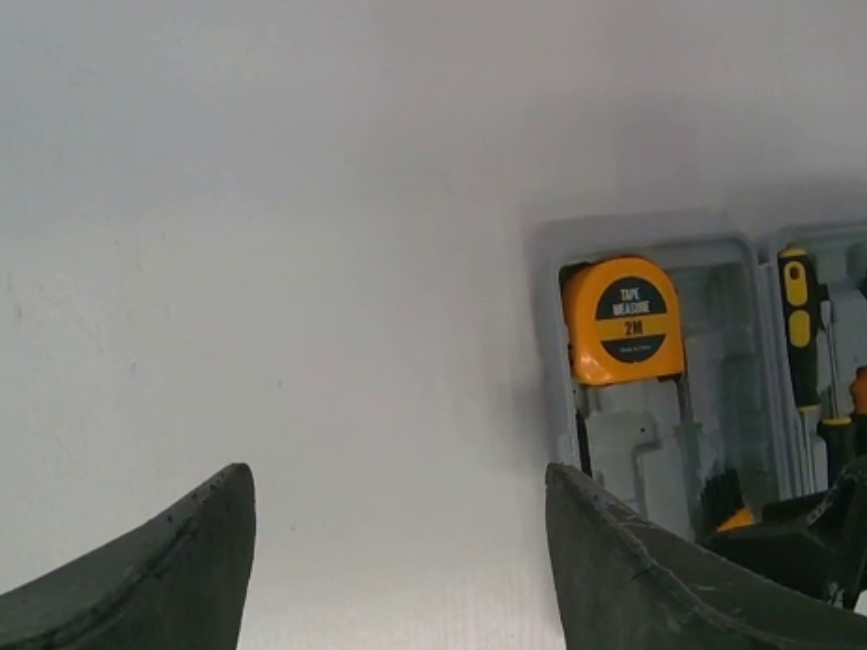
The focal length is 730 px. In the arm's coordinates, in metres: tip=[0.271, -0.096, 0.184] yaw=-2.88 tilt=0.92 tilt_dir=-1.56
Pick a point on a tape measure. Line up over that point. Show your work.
Tape measure: pixel (621, 301)
Spot straight below the gripper: (277, 437)
Gap right in the image ≈ 0.155 m
Gap up in the image ≈ 0.061 m
Image right, in the arm's axes = (cos(yaw), sin(yaw)) = (cos(-2.88), sin(-2.88)) = (-0.966, -0.259)
Image up, in the arm's axes = (-sin(yaw), cos(yaw)) = (0.259, -0.966)
Move = gap right × image right + gap up × image up = 0.155 × (-0.966, -0.259) + 0.061 × (0.259, -0.966) = (-0.134, -0.099) m
Goal = tip + move = (0.271, -0.096) + (-0.134, -0.099) = (0.137, -0.195) m
Distance to move = √((-0.134)² + (-0.099)²) = 0.167 m
Lined up before the move (within 0.02 m)? 0.167 ≥ 0.02, so no
